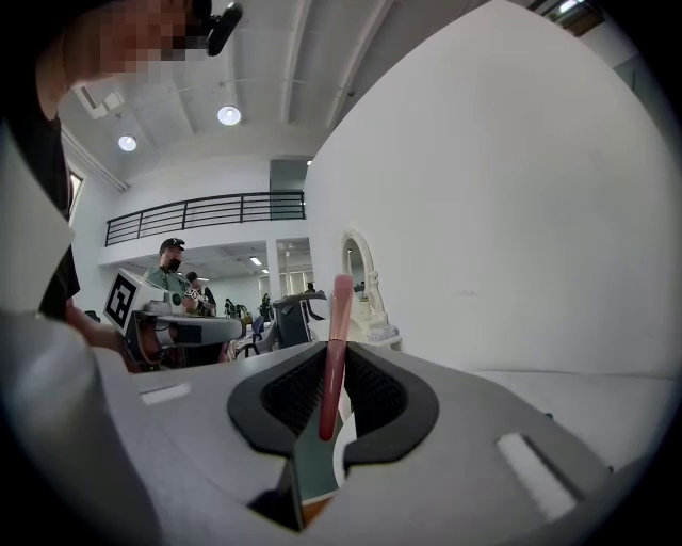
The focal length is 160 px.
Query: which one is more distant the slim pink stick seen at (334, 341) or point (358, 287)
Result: point (358, 287)
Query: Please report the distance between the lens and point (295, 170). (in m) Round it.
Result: approx. 4.49 metres
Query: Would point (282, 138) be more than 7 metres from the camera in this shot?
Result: no
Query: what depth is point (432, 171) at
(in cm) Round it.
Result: approx. 59 centimetres
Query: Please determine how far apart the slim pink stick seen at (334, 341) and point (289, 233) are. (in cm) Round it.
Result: approx. 373 centimetres
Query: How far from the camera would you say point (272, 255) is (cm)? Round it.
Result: approx. 335 centimetres
